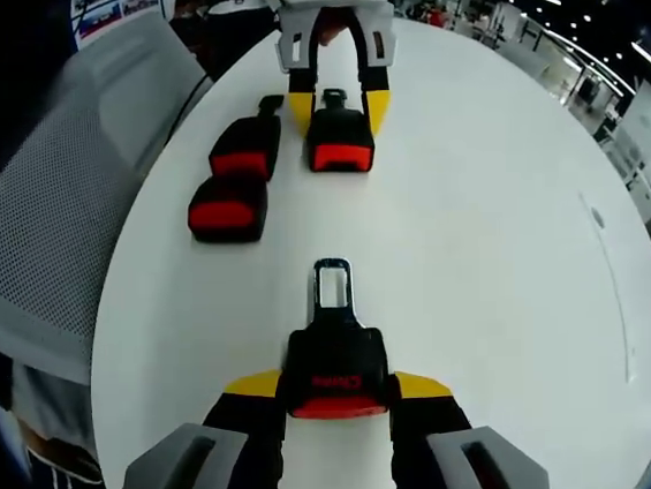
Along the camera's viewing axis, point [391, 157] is 21.8 cm out.
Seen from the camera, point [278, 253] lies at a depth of 16.7 cm.
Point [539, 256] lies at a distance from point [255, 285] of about 25.5 cm.
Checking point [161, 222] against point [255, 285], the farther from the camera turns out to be point [161, 222].
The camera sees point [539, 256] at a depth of 17.0 cm.
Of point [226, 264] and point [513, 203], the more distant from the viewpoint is point [513, 203].
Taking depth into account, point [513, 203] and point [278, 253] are 23.7 cm apart.
